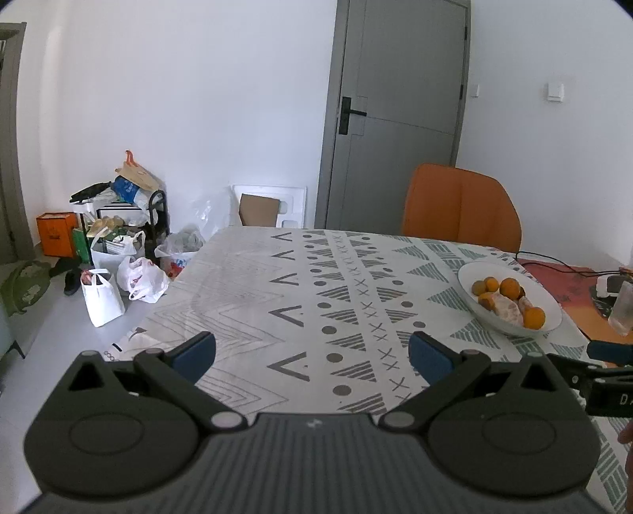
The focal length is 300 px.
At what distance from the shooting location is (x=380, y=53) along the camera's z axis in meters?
1.42

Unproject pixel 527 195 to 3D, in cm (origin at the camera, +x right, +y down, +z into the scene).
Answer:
(99.7, -32.4, 108.8)

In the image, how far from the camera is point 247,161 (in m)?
1.72

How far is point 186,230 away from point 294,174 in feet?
2.55

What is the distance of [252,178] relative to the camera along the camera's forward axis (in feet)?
5.81

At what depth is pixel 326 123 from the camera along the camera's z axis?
5.312 feet

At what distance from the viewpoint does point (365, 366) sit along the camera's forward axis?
0.31 metres

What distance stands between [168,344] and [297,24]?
183.8cm

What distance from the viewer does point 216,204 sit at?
1.65 m

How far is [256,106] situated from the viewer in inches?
61.65

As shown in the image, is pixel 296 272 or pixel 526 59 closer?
pixel 296 272

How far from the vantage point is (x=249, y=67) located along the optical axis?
4.738ft

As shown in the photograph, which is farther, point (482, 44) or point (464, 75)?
point (464, 75)

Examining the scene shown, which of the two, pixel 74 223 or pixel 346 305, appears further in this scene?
pixel 74 223

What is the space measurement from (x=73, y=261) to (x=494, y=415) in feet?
8.11

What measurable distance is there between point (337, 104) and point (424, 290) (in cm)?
148.8

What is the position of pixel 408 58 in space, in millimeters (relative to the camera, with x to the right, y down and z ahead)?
(584, -1278, 1431)

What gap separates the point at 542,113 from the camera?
0.90 meters

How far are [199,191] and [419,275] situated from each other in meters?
1.66

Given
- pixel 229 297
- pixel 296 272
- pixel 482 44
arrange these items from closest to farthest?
pixel 229 297 < pixel 296 272 < pixel 482 44

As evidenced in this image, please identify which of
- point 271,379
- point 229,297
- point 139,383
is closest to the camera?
point 139,383

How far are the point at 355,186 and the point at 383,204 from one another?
0.745ft

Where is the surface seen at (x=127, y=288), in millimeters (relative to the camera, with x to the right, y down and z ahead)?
(-1040, 134, 1395)
